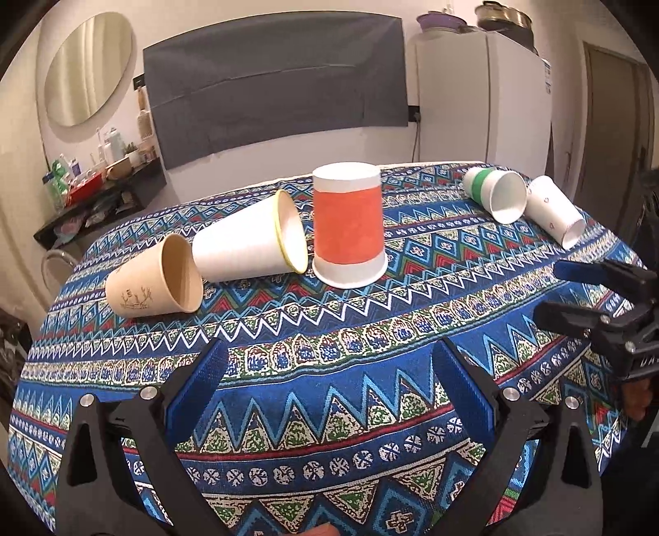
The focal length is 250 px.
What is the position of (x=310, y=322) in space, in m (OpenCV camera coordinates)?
(-0.015, 0.039, 0.187)

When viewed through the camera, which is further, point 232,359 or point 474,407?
point 232,359

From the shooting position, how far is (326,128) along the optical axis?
1.00 m

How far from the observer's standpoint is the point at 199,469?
9.8cm

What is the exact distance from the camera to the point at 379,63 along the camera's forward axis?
0.86 metres

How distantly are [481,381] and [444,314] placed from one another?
4.56 inches

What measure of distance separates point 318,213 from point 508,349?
181 millimetres

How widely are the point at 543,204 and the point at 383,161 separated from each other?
1024mm

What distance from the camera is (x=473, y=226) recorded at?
287mm

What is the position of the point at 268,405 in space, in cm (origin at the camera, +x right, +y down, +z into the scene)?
(-3.7, 8.2, 13.6)

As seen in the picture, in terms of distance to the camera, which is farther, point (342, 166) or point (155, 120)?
point (155, 120)

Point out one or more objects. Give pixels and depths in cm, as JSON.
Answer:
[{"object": "tan cup", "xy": [155, 278], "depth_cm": 16.1}, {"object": "patterned tablecloth", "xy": [330, 363], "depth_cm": 15.8}, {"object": "orange cup", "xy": [348, 225], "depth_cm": 19.0}]

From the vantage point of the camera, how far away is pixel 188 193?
981 mm

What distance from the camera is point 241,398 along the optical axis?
13.9cm

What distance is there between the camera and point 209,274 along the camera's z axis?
20.7 cm

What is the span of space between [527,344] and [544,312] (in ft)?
0.18

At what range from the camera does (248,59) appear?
2.359 feet

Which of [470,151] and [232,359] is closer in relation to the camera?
[232,359]
